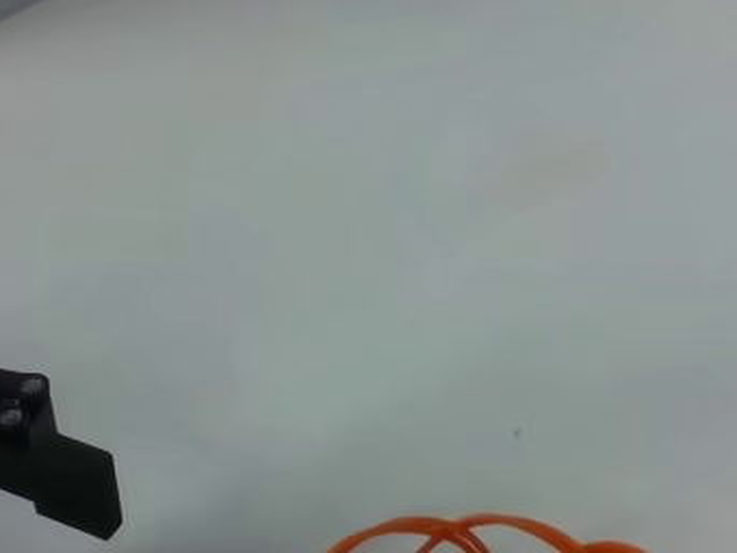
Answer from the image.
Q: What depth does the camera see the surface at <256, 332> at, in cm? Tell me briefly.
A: Roughly 41.9 centimetres from the viewpoint.
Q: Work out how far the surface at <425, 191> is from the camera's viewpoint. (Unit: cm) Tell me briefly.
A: The depth is 45.4 centimetres.
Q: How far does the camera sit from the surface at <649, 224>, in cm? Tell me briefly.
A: It's 40.8 centimetres away.
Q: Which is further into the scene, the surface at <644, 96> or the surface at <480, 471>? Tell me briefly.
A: It's the surface at <644, 96>.
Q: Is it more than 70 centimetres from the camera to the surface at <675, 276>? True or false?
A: false
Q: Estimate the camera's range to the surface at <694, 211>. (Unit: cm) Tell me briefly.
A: Maybe 40.7 centimetres.
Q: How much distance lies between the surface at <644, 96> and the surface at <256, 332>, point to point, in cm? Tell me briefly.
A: It's about 15.9 centimetres.
